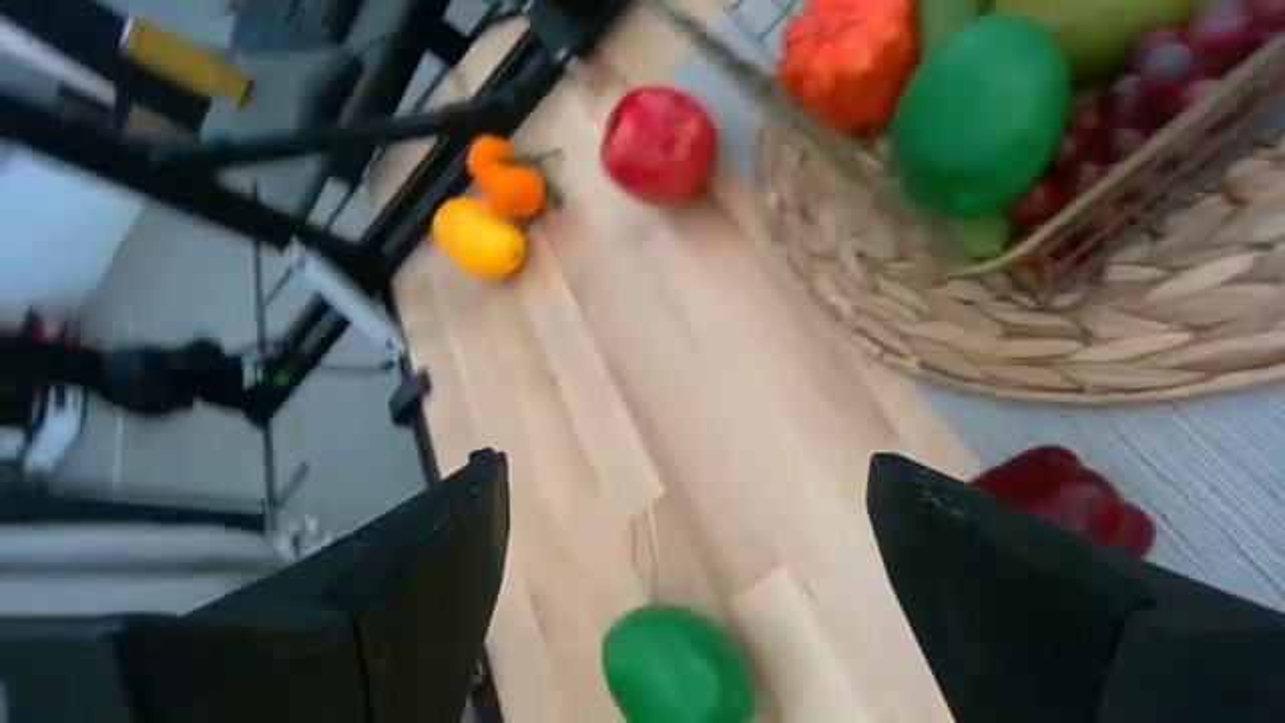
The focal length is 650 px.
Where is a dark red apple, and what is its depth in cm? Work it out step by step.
Position in the image: (663, 133)
Edge pixels: (646, 202), (674, 89)
Size in the image = sqrt((674 - 646)^2 + (202 - 89)^2) = 116 px
Real size: about 7.5 cm
Depth = focal length * real size / size in the image = 650 * 7.5 / 116 = 42.0 cm
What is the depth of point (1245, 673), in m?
0.048
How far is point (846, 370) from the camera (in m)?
0.370
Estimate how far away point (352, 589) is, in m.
0.061
